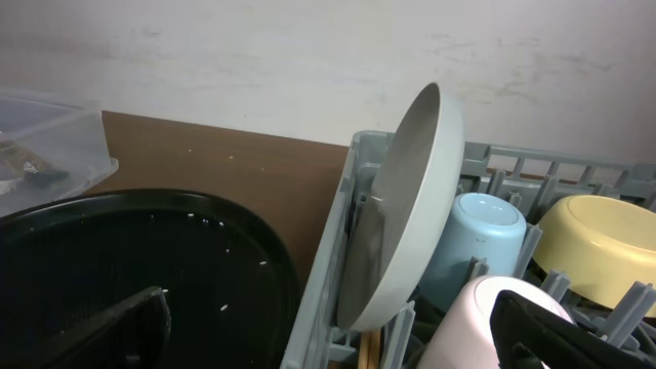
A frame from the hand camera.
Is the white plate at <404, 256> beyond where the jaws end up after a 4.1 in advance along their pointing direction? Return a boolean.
False
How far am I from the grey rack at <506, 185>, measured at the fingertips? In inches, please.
15
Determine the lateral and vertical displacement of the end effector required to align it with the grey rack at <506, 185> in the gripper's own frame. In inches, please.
right by 9 and down by 4
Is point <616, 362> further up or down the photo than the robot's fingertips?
Down
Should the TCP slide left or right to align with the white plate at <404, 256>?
right
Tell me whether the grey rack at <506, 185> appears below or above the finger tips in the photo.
Above
